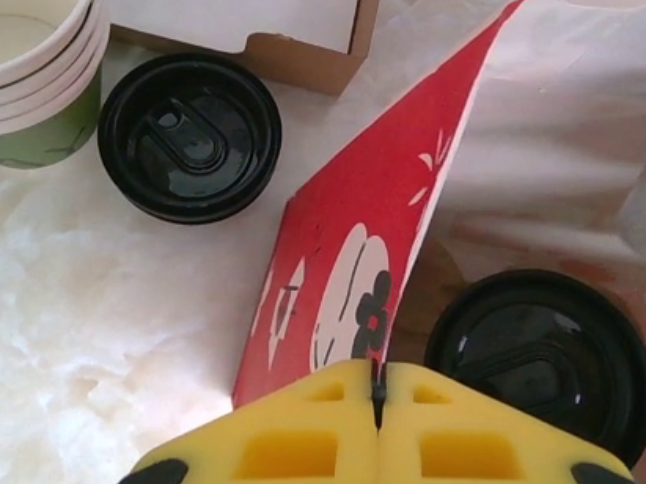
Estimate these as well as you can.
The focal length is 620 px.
If the photo were cut along a vertical line running between the lidded coffee and the loose black lid, which piece would hold the loose black lid, the right or left one?
left
To separate the loose black lid from the lidded coffee by inserting the gripper between them, on which side of the loose black lid does it enter in the image, right or left?
right
A caption banner slides in from one edge of the photo. From which edge, bottom or top, must it come to cover the loose black lid before the lidded coffee?
top
